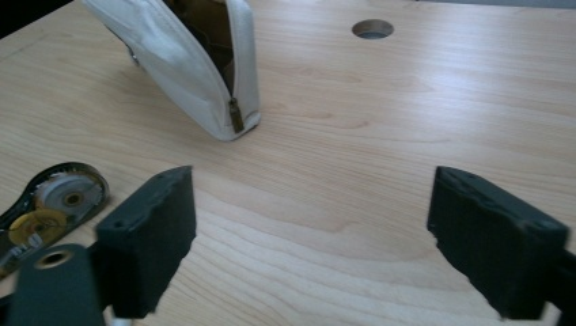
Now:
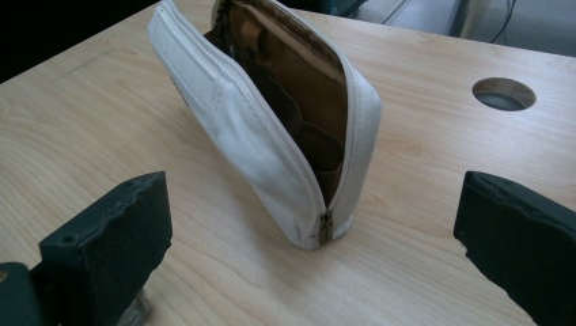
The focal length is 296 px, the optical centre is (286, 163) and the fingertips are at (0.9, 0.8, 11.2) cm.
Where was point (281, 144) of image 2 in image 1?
[184, 38]
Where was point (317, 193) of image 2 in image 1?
[218, 78]
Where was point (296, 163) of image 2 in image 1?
[198, 52]
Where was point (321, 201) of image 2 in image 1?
[223, 87]
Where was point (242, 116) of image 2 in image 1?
[155, 21]
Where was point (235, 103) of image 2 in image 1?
[149, 13]
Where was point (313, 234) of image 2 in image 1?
[227, 123]
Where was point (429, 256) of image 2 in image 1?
[315, 129]
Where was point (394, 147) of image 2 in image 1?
[293, 71]
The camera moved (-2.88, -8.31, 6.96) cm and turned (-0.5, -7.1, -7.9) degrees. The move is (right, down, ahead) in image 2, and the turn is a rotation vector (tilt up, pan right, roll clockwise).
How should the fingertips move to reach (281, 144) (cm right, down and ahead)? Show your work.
Match in image 1: (184, 38)
Lens distortion: small
Corrected for the turn = (184, 38) rotated by (0.5, 7.1, 7.9) degrees = (241, 29)
Shift in y = 29 - 144 = -115 px
Pixels from centre = 29 - 163 = -134 px
Depth = (focal length * move down - pixels from centre * move ahead) / shift = (296 * (-8.31) - (-134) * 6.96) / (-115) = (-2459.76 - (-932.64)) / (-115) = -1527.12 / (-115) = 13.3 cm
Right of the camera = (x - centre x) * depth / focal length = (281 - 286) * 13.3 / 296 = -0.2 cm
Down from the camera = (y - centre y) * depth / focal length = (144 - 163) * 13.3 / 296 = -0.9 cm
Offset = (right, down, depth) - fingertips = (-0.2, -0.9, 13.3) - (0.9, 0.8, 11.2) = (-1.1, -1.7, 2.1) cm
Between the fingers? no
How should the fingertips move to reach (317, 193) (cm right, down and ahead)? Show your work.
Match in image 1: (218, 78)
Lens distortion: small
Corrected for the turn = (218, 78) rotated by (0.5, 7.1, 7.9) degrees = (268, 71)
Shift in y = 71 - 193 = -122 px
Pixels from centre = 71 - 163 = -92 px
Depth = (focal length * move down - pixels from centre * move ahead) / shift = (296 * (-8.31) - (-92) * 6.96) / (-122) = (-2459.76 - (-640.32)) / (-122) = -1819.44 / (-122) = 14.9 cm
Right of the camera = (x - centre x) * depth / focal length = (317 - 286) * 14.9 / 296 = 1.6 cm
Down from the camera = (y - centre y) * depth / focal length = (193 - 163) * 14.9 / 296 = 1.5 cm
Offset = (right, down, depth) - fingertips = (1.6, 1.5, 14.9) - (0.9, 0.8, 11.2) = (0.7, 0.7, 3.7) cm
Between the fingers? no
